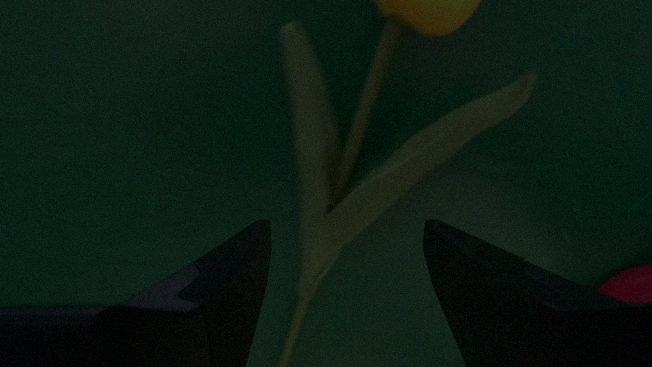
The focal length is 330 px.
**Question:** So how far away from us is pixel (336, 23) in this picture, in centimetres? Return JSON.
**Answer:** {"value_cm": 10.4}

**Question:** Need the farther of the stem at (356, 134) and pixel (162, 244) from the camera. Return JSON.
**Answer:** {"value": "pixel (162, 244)"}

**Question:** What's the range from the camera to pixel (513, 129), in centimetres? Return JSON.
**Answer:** {"value_cm": 11.6}

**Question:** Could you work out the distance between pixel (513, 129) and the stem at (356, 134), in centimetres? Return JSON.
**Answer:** {"value_cm": 5.6}

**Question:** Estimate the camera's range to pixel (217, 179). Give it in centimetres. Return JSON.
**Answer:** {"value_cm": 12.6}

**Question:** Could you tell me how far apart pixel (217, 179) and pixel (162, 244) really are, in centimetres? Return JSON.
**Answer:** {"value_cm": 4.0}

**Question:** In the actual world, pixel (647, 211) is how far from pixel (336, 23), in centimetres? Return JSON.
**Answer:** {"value_cm": 13.8}

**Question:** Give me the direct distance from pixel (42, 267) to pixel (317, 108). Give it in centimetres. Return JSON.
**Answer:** {"value_cm": 14.3}

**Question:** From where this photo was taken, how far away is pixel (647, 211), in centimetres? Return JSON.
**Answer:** {"value_cm": 12.7}

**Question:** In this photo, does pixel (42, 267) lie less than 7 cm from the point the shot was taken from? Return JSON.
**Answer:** {"value": false}

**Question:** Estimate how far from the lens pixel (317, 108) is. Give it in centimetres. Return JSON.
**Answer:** {"value_cm": 10.9}

